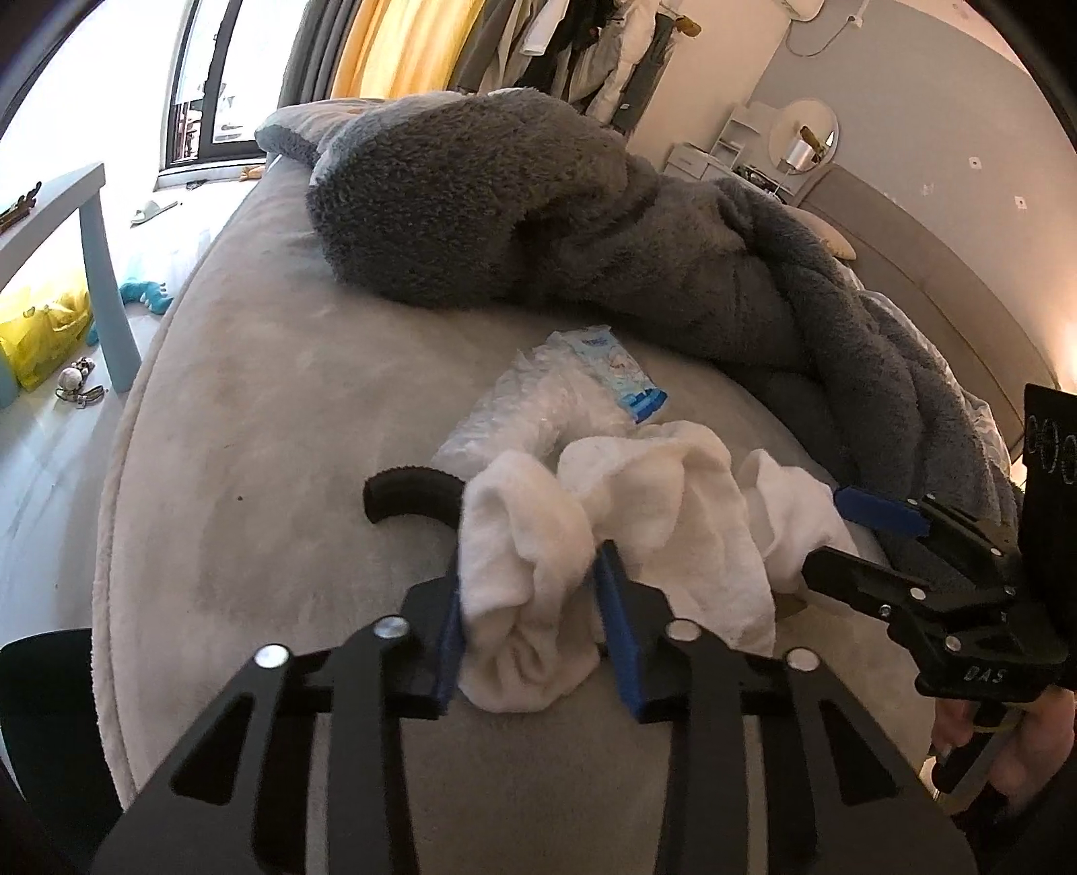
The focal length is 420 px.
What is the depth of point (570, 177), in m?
0.184
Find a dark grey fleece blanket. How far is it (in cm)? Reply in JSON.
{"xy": [538, 214], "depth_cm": 19.8}
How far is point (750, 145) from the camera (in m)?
1.613
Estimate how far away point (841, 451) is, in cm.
29.5
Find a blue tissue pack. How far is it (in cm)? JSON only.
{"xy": [619, 376], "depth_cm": 23.0}
